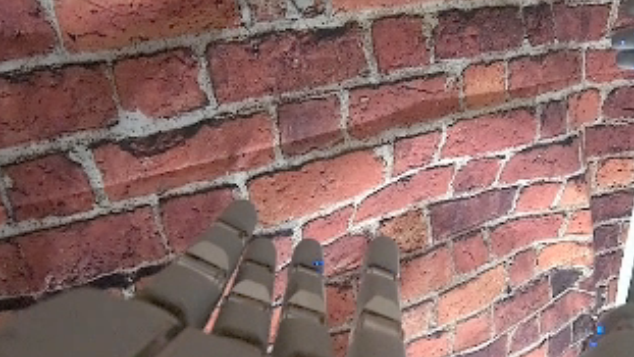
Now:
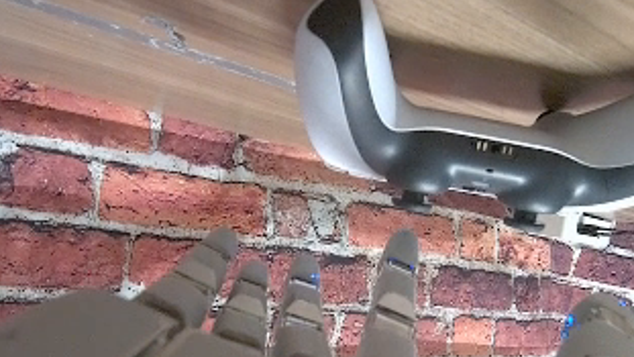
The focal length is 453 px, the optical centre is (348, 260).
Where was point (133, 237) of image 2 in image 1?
[110, 63]
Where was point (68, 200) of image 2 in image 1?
[31, 41]
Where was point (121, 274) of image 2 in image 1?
[113, 105]
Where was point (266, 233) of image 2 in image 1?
[243, 22]
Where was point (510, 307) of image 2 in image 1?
[522, 43]
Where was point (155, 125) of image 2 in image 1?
out of view
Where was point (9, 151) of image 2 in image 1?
out of view
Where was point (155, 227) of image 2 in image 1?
[129, 46]
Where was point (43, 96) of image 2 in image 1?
out of view
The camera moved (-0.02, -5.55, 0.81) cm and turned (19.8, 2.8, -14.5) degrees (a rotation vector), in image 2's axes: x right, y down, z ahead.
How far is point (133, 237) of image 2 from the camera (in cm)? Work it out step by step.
In image 1: (110, 63)
Lens distortion: small, but non-square pixels can throw off triangulation
Estimated depth ≈ 49.1 cm
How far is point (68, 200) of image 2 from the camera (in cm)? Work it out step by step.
In image 1: (31, 41)
Lens distortion: small, but non-square pixels can throw off triangulation
Estimated depth ≈ 47.1 cm
